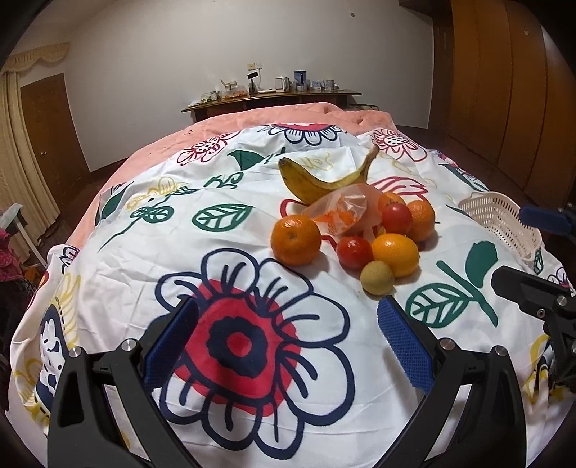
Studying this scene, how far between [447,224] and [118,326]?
317mm

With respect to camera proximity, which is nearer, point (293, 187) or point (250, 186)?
point (293, 187)

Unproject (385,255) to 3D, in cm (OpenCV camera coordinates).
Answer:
(8.1, 1.5, 16.8)

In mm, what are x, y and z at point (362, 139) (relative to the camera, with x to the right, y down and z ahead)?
(215, -271, 556)

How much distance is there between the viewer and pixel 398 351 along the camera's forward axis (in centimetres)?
8.1

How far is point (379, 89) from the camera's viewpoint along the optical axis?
7.818 feet

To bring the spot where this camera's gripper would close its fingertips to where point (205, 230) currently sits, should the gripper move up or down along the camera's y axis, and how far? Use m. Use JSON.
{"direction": "up", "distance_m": 0.039}

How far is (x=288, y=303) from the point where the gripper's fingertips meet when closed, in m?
0.021

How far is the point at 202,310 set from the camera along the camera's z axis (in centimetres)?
14.0

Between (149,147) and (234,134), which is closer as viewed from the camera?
(234,134)

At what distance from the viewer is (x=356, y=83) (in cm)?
233.3

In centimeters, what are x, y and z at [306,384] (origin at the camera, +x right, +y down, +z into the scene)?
(1.2, 8.4, 10.5)

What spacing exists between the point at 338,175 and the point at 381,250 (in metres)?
0.186

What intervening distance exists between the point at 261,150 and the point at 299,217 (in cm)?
38.5

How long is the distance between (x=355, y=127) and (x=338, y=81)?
231.6 centimetres

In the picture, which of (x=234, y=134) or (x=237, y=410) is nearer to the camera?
(x=237, y=410)

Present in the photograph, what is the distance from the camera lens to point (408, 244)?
6.54 inches

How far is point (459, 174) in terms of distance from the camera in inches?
17.27

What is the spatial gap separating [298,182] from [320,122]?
667 mm

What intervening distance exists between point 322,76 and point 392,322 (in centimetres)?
303.7

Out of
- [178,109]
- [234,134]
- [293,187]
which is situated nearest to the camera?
[293,187]

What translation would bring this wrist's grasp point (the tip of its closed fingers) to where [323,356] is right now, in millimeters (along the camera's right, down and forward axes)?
(22, 35, -15)

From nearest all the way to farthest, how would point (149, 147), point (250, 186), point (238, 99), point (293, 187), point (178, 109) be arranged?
point (293, 187)
point (250, 186)
point (149, 147)
point (238, 99)
point (178, 109)

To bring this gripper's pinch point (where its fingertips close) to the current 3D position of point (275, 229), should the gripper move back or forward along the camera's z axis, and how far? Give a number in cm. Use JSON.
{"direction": "forward", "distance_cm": 4.0}

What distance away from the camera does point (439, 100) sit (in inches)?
86.97

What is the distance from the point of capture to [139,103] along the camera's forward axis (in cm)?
215.2

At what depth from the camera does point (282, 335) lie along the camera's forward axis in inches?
5.28
